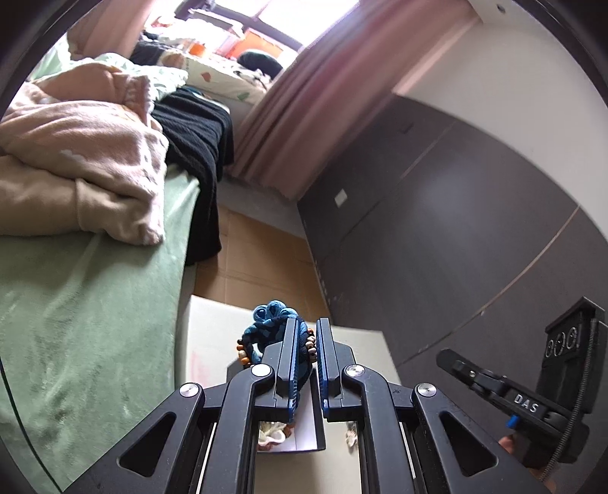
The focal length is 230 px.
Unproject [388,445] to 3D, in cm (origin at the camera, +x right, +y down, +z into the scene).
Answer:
(2.1, 4.6, 4.3)

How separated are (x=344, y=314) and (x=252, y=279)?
18.60 inches

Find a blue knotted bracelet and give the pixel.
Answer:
[276,323]

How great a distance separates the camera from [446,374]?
0.628 m

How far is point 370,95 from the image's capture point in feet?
3.890

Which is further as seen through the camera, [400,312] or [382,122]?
[382,122]

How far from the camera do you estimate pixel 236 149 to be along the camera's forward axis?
1.307 m

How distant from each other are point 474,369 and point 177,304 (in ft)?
1.146

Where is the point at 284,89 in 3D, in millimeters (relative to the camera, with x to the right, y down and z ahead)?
(-126, -1015, 1083)

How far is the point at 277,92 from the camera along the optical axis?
1091 mm

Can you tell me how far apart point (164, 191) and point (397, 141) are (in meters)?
1.204

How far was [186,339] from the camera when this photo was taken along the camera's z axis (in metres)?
0.261

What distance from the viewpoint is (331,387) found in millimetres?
71

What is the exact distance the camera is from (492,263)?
608mm

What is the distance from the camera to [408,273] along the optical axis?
0.890 m

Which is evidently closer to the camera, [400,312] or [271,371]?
[271,371]

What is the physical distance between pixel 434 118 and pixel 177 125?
119.1cm

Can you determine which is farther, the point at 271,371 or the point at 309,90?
the point at 309,90
